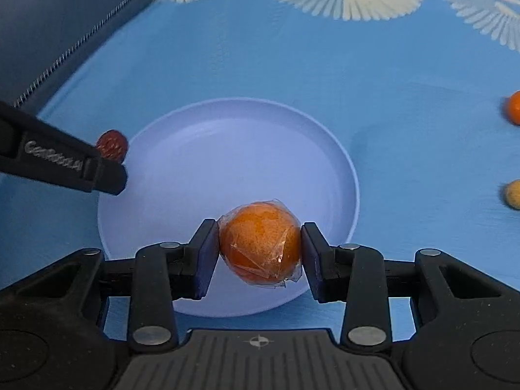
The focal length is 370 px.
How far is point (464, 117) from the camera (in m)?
0.342
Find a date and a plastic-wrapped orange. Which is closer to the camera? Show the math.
Date: at (112, 145), depth ≈ 21.2 cm
Plastic-wrapped orange: at (260, 247), depth ≈ 13.1 cm
Comparison: 13.1 < 21.2
Answer: plastic-wrapped orange
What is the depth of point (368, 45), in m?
0.431
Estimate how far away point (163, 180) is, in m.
0.304
